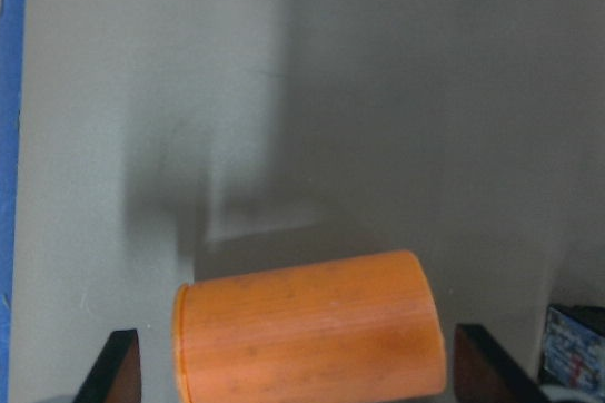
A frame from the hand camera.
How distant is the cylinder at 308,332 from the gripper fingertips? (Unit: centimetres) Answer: Around 0.6 centimetres to the cylinder at 308,332.
